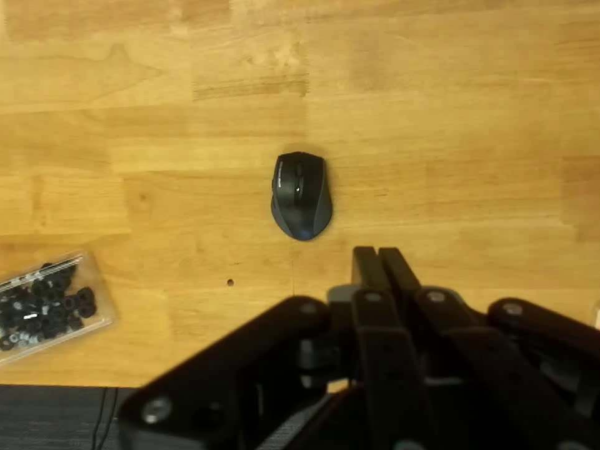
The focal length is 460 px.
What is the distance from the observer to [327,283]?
567mm

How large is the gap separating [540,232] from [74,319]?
586 millimetres

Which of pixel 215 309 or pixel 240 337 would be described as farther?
pixel 215 309

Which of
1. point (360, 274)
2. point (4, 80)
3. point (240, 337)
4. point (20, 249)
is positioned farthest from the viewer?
point (20, 249)

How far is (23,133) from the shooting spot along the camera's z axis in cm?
56.5

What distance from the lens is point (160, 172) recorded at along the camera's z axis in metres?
0.558

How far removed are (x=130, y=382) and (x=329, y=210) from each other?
1.206 ft

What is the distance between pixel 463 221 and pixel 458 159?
72mm

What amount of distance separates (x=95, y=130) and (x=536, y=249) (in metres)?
0.539

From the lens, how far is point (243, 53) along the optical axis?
517 mm

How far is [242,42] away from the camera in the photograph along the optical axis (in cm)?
51.4

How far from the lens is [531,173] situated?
0.513 metres

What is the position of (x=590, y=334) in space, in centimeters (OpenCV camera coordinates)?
(7.0, 2.6, 11.1)

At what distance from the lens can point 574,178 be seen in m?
0.510

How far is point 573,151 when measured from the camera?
1.654 feet

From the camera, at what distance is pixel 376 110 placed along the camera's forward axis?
515 mm

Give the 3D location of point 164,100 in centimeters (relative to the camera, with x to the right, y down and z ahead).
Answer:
(-16.0, -14.6, 53.8)

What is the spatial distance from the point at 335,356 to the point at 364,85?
1.430ft

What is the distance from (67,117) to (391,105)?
1.273 feet

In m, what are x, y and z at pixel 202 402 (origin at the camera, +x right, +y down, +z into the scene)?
(-0.019, 0.034, 0.087)

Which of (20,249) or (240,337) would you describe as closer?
(240,337)

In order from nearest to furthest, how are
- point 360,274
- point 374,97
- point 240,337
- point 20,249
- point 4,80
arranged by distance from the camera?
point 240,337, point 360,274, point 374,97, point 4,80, point 20,249
